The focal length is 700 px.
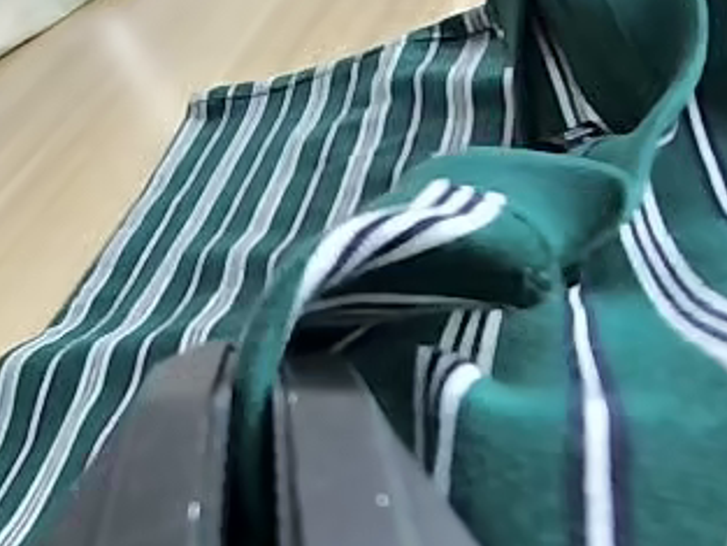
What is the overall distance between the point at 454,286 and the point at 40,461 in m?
0.16

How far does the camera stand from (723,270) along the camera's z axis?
14.5cm

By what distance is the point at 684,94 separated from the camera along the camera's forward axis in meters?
0.16

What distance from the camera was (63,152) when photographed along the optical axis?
0.41 m

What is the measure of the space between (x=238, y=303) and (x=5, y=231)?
204 millimetres

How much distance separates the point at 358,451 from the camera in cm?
7.0

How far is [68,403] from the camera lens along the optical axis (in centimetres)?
21.2

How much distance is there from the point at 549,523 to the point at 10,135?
1.607 ft

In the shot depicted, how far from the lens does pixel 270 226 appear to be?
259 millimetres

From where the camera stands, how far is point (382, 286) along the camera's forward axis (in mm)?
95

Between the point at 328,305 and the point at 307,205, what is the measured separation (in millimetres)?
170

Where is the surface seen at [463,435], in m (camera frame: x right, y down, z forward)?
(0.013, 0.022, 0.099)

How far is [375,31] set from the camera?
1.213 feet

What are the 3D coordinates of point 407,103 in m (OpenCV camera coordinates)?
(0.016, -0.066, 0.281)

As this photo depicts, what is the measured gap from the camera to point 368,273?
0.301 feet

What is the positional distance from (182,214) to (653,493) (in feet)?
0.77

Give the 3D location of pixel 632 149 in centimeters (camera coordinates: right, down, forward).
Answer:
(5.2, -2.4, 15.1)

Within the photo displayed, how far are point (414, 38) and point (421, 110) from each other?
0.06m
